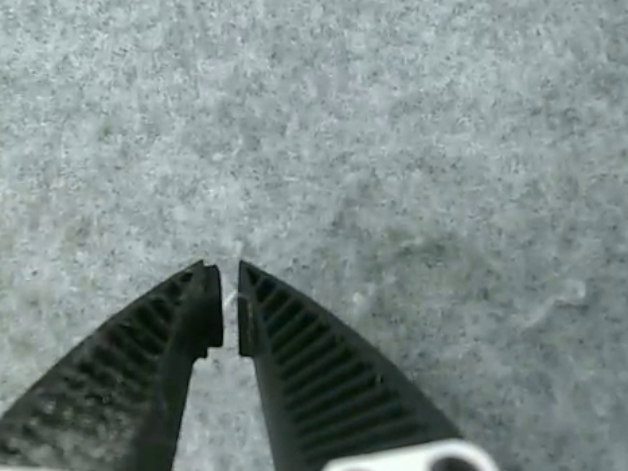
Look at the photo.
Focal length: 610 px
Pixel 479,57 is how far from pixel 63,346 in m? Just the number. 0.135
Report the depth value at pixel 479,57. Report lengths in m. Just the number. 0.166
Please tell me the depth of pixel 63,346 as seen from the camera. Report lengths in m. Just the number. 0.159
